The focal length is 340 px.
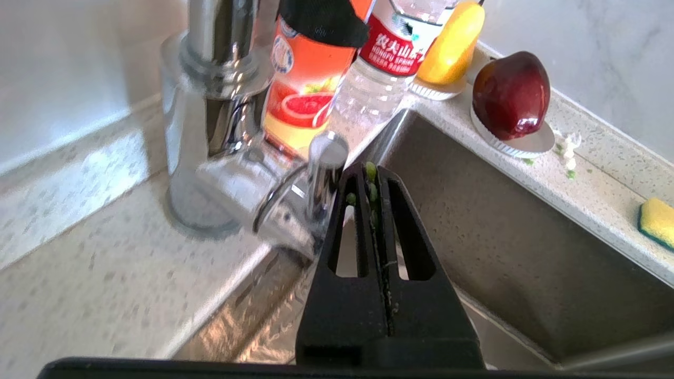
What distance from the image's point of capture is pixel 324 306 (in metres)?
0.078

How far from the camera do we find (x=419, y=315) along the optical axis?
0.074 metres

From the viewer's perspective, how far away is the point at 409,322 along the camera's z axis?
7.3 centimetres

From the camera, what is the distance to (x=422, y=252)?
93 mm

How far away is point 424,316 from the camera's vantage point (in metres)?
0.074
